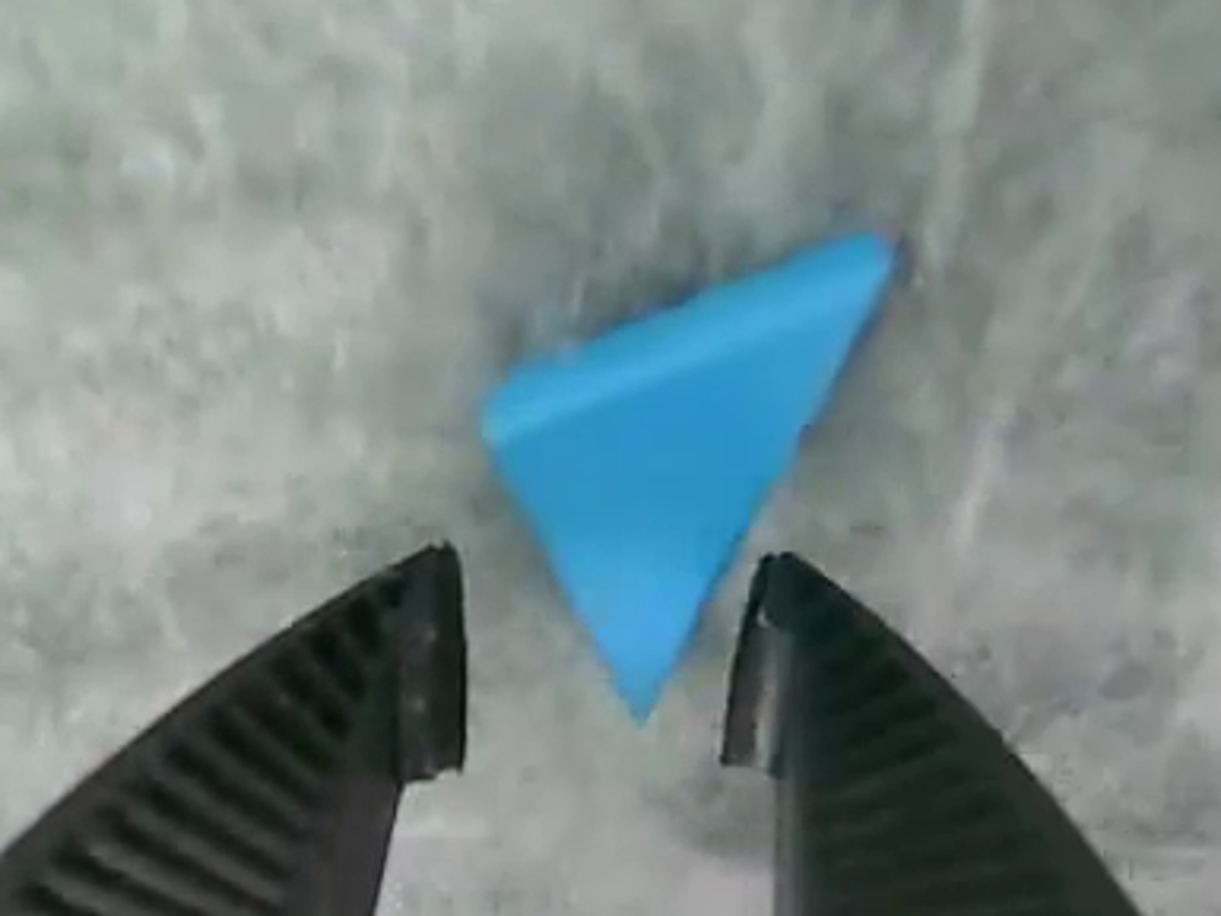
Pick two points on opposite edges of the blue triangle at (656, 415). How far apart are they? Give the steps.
True size ~ 2.1 cm
Edges: (551, 355), (771, 482)
Apparent size = sqrt((771 - 551)**2 + (482 - 355)**2) = 254 px
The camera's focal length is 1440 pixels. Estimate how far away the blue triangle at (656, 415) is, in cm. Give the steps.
Depth = focal length * true size / apparent size = 1440 * 2.1 / 254 = 11.9 cm
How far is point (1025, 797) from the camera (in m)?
0.097
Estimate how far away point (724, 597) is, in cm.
13.3
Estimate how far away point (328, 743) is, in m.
0.102
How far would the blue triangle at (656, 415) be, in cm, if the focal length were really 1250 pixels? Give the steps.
Depth = focal length * true size / apparent size = 1250 * 2.1 / 254 = 10.3 cm
